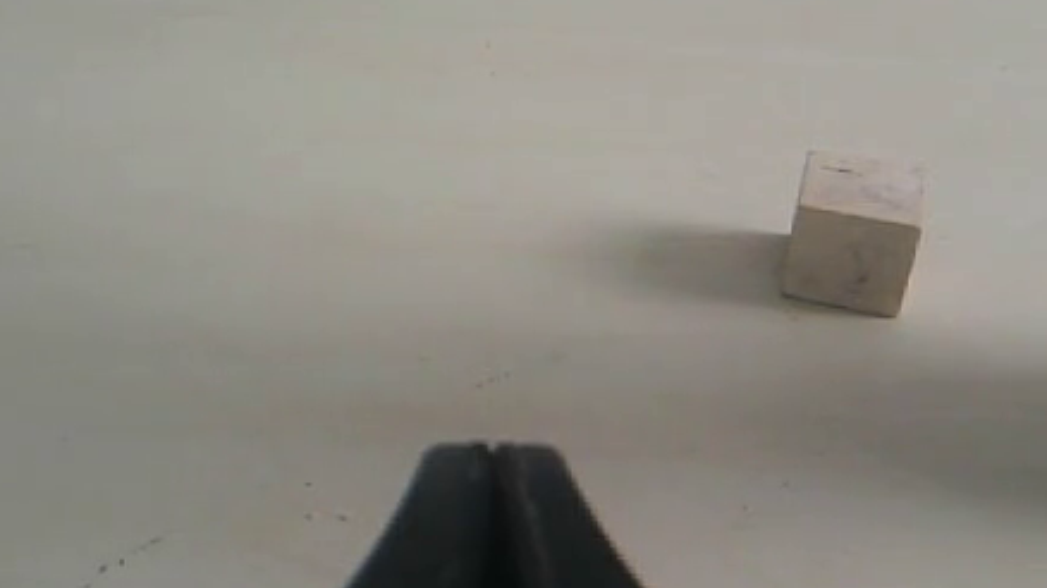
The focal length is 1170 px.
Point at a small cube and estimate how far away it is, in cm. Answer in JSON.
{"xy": [859, 218], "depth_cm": 39.2}
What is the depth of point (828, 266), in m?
0.405
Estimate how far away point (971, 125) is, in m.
0.517
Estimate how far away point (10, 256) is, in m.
0.430
